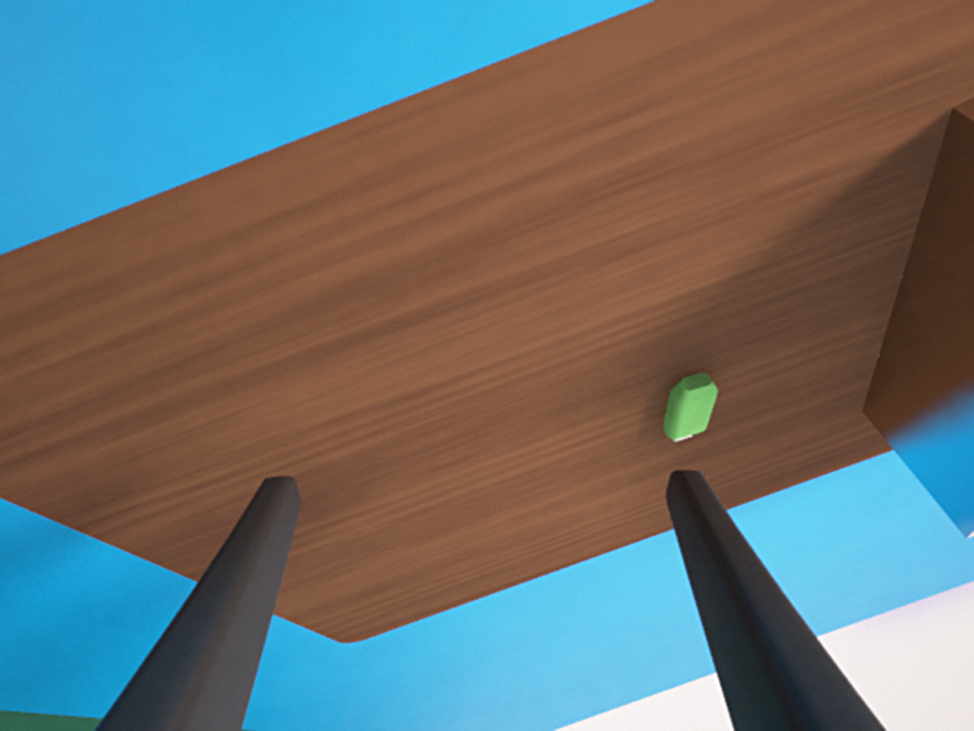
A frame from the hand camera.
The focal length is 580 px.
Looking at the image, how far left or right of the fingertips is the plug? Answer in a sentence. In the left-right direction, the plug is displaced from the claw by 6.9 cm right.
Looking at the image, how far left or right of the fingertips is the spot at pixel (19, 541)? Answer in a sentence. In the left-right direction, the spot at pixel (19, 541) is displaced from the claw by 13.3 cm left.
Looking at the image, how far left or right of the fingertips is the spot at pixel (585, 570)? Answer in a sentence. In the left-right direction, the spot at pixel (585, 570) is displaced from the claw by 5.7 cm right.
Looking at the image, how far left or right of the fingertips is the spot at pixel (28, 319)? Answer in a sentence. In the left-right direction, the spot at pixel (28, 319) is displaced from the claw by 8.8 cm left.
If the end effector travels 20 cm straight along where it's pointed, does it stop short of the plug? nope
